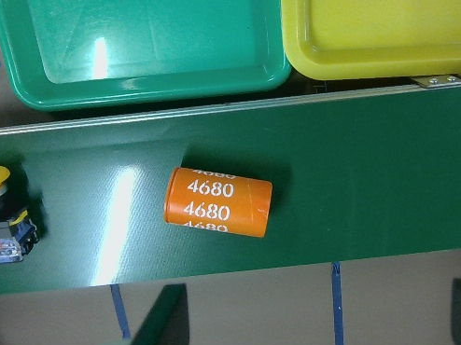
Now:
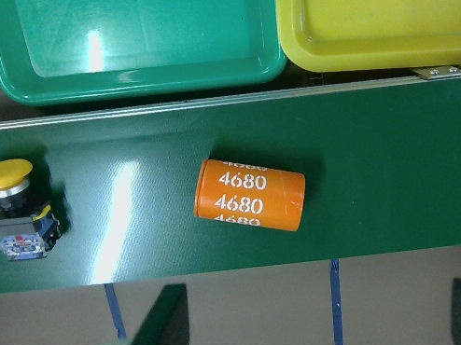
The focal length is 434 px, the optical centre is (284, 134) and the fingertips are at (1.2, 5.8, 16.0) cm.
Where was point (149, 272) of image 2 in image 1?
[140, 275]
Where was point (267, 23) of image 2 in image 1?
[272, 32]
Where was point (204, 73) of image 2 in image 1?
[210, 80]
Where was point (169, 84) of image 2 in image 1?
[173, 91]
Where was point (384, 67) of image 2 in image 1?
[386, 76]
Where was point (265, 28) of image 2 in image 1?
[270, 37]
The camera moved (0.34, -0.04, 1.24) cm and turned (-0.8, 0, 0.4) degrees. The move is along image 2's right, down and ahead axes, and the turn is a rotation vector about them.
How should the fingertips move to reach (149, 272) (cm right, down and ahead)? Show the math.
In image 1: (140, 275)
Lens distortion: small
Corrected for the turn = (140, 275) rotated by (0.8, 0, -0.4) degrees = (142, 269)
Disparity in x = 142 - 149 = -7 px, too small to triangulate
Depth by eye ≈ 38.2 cm
Right of the camera = (x - centre x) × depth / focal length = (149 - 284) × 38.2 / 434 = -11.9 cm
Down from the camera = (y - centre y) × depth / focal length = (272 - 134) × 38.2 / 434 = 12.1 cm
Offset = (right, down, depth) - fingertips = (-11.9, 12.1, 38.2) - (1.2, 5.8, 16.0) = (-13.1, 6.3, 22.2) cm
Would the fingertips close on that exact spot? no
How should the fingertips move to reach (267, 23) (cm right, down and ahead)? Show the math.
In image 1: (272, 32)
Lens distortion: small
Corrected for the turn = (272, 32) rotated by (0.8, 0, -0.4) degrees = (271, 26)
Disparity in x = 271 - 267 = 4 px, too small to triangulate
Depth by eye ≈ 37.5 cm
Right of the camera = (x - centre x) × depth / focal length = (267 - 284) × 37.5 / 434 = -1.5 cm
Down from the camera = (y - centre y) × depth / focal length = (23 - 134) × 37.5 / 434 = -9.6 cm
Offset = (right, down, depth) - fingertips = (-1.5, -9.6, 37.5) - (1.2, 5.8, 16.0) = (-2.7, -15.4, 21.5) cm
Would the fingertips close on that exact spot? no
